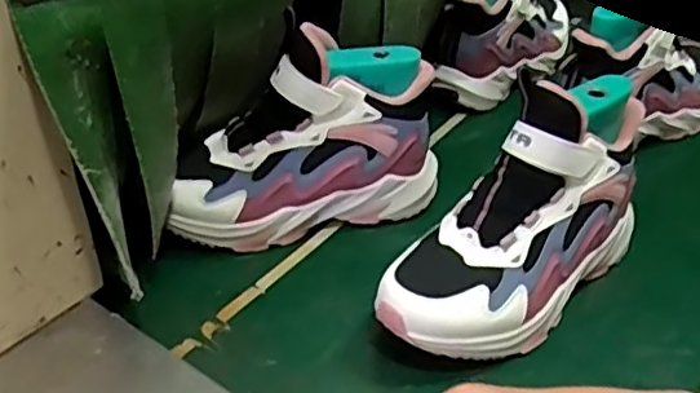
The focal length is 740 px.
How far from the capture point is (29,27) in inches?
16.26

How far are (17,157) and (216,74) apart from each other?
184 mm

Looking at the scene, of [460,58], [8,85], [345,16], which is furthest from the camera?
[460,58]

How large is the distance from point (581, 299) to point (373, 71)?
0.242m

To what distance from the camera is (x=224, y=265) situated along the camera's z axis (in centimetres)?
59.3

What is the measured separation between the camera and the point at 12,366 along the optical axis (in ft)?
1.567

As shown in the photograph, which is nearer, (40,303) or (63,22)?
(63,22)

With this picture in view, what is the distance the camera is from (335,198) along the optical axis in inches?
23.95

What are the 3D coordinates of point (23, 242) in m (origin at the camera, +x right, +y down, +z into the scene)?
(-0.204, 0.029, 0.463)

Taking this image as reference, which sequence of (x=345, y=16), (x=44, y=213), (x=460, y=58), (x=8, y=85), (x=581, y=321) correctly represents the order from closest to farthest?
(x=8, y=85) → (x=44, y=213) → (x=581, y=321) → (x=345, y=16) → (x=460, y=58)

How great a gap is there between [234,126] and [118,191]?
0.140m

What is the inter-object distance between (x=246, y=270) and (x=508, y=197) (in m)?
0.214

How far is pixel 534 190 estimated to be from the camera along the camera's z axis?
51.6 cm

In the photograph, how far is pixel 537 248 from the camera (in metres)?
0.517

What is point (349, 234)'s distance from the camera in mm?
630

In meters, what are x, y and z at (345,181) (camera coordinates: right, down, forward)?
(-0.004, -0.012, 0.607)

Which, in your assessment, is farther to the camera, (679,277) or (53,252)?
(679,277)

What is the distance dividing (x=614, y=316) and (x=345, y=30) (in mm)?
334

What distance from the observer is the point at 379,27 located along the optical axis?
69.5 cm

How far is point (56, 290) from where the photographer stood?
19.60 inches

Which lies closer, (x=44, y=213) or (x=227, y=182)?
(x=44, y=213)

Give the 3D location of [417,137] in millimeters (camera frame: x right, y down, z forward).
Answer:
(57, -49, 622)

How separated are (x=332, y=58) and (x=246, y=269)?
0.181 meters
